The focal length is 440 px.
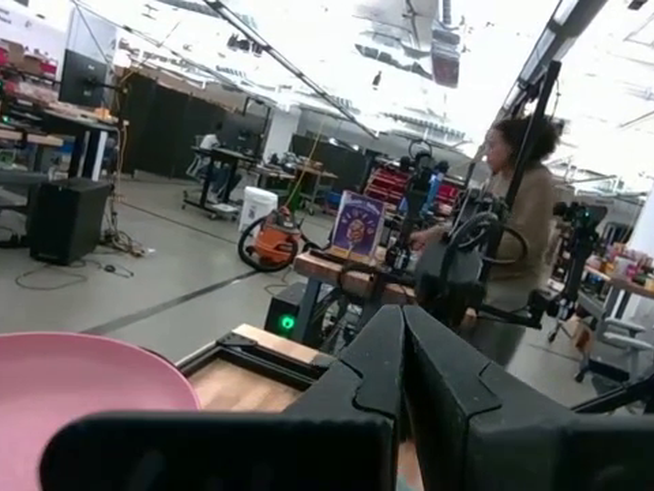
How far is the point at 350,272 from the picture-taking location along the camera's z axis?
77.18 inches

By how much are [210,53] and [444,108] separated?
3112mm

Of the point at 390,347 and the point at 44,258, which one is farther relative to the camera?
the point at 44,258

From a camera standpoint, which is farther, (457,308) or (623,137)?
(623,137)

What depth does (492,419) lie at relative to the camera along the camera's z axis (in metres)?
0.06

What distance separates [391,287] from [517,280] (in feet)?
1.80

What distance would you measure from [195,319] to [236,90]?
3832mm

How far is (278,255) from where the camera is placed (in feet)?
16.26

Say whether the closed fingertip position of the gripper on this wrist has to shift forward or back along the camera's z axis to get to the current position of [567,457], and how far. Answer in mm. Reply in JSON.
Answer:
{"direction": "back", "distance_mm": 73}

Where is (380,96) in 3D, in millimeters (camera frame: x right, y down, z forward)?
(695, -1905, 5607)

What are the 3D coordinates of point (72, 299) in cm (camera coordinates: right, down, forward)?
(-161.2, 34.4, 294.1)

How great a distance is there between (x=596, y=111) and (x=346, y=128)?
10.011ft

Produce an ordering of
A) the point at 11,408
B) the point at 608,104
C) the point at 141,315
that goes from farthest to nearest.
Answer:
1. the point at 608,104
2. the point at 141,315
3. the point at 11,408

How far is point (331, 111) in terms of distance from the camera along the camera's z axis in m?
5.79

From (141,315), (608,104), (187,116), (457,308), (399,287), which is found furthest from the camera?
(187,116)

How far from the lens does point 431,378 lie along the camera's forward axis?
7.4 cm

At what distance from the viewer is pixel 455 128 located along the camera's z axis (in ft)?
18.17

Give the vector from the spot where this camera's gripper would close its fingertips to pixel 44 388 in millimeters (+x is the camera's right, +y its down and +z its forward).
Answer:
(-225, 84, 230)

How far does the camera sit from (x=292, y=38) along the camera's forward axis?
5650 millimetres

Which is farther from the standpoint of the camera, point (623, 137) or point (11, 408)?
point (623, 137)

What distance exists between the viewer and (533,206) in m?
1.75

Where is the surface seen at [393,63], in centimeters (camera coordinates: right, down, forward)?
(82.9, -226.3, 544.2)

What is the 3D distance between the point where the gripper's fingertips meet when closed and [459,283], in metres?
0.34

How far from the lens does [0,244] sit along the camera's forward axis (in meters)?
3.47

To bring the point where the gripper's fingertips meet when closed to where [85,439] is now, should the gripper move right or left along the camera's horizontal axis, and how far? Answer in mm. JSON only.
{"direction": "left", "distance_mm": 38}

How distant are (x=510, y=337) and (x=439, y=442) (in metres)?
2.06

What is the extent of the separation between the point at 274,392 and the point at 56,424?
471 mm
